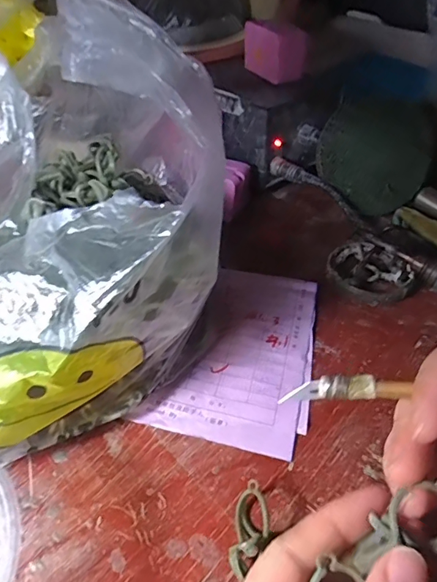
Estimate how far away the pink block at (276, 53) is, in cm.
44.7
